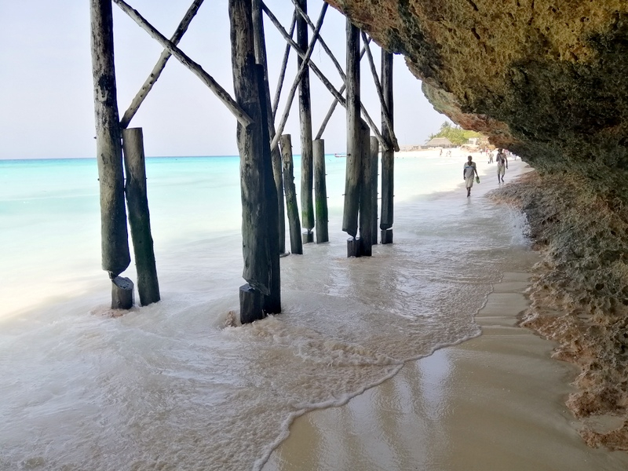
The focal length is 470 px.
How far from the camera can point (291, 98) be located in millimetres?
6566

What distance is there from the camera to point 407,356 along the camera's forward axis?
3119mm

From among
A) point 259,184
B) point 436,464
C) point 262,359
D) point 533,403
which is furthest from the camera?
point 259,184

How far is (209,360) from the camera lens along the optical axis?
127 inches

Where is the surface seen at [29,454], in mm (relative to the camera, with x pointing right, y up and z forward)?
(-1382, -1065, 2264)

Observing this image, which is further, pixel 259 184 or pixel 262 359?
pixel 259 184

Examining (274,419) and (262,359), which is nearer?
(274,419)

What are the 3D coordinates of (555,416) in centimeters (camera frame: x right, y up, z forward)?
(120, -90, 231)

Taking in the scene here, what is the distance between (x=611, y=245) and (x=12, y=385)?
4.77 meters

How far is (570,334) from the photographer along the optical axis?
3.21 metres

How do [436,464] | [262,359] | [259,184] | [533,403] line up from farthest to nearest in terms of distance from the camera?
[259,184] → [262,359] → [533,403] → [436,464]

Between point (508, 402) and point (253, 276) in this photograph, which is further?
point (253, 276)

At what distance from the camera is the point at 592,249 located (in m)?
4.32

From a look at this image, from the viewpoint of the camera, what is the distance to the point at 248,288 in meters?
3.92

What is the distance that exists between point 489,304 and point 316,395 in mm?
2111

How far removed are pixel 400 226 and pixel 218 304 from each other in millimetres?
6133

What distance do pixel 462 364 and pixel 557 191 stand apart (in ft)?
22.2

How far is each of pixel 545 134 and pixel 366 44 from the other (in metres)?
3.80

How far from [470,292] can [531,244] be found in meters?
2.51

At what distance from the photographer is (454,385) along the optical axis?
8.80 feet

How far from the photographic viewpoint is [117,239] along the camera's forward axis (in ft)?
14.3

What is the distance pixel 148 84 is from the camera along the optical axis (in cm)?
426

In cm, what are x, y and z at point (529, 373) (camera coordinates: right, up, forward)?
(128, -82, 277)
